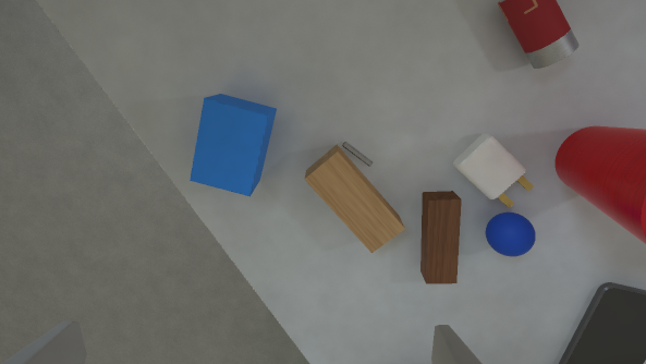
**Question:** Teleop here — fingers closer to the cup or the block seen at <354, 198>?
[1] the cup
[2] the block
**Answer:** [2]

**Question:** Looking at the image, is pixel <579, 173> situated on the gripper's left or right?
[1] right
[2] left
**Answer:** [1]

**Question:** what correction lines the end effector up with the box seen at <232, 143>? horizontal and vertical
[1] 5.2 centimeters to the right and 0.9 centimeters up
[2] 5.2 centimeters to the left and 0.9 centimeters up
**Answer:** [2]

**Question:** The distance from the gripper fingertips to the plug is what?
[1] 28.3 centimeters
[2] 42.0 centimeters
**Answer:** [1]

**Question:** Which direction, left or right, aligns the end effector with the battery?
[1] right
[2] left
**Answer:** [1]

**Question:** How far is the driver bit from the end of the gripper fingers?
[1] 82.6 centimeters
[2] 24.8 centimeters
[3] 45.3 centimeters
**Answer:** [2]

